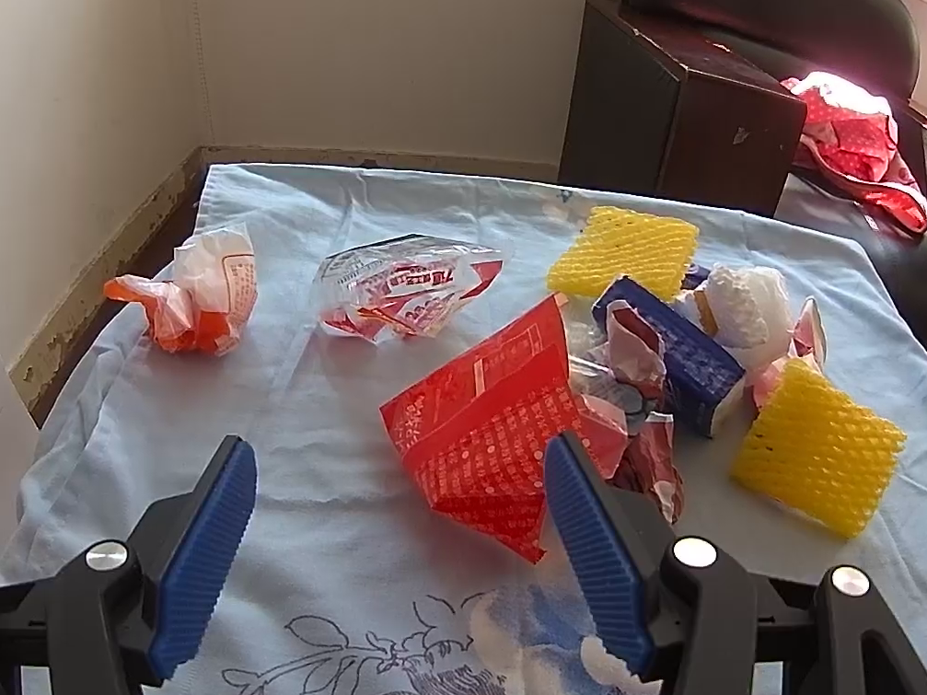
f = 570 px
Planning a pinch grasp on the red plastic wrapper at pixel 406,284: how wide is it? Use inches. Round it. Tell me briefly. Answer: 2 inches, roughly.
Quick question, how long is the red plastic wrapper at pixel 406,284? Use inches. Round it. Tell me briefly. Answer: I'd say 3 inches.
